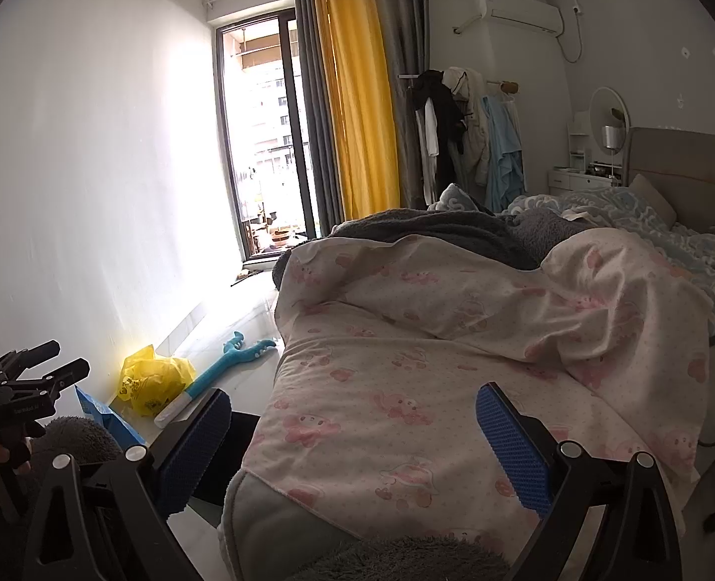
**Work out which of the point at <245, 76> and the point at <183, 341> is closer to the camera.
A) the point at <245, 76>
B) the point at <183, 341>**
B

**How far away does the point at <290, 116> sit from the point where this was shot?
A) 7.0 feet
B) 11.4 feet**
A

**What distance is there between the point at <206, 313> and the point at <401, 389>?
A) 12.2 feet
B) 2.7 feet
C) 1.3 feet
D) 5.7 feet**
D

